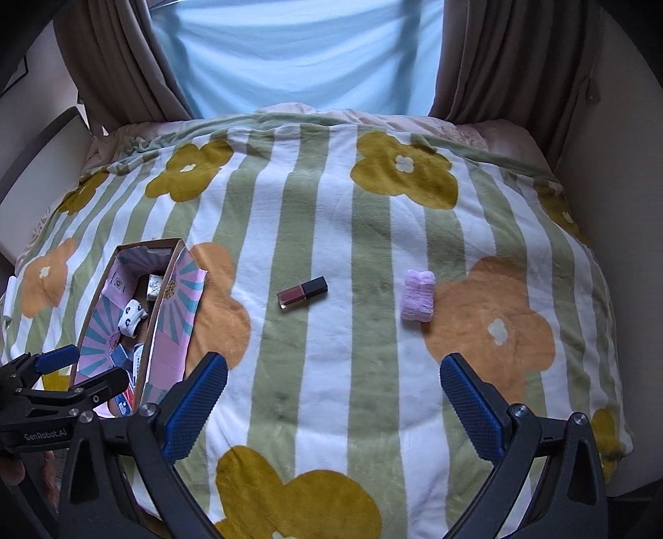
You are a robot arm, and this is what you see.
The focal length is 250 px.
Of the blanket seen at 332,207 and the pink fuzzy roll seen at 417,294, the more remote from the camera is the blanket.
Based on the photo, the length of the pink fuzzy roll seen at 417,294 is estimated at 0.075 m.
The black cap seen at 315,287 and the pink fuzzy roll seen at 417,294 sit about 0.162 m from each other.
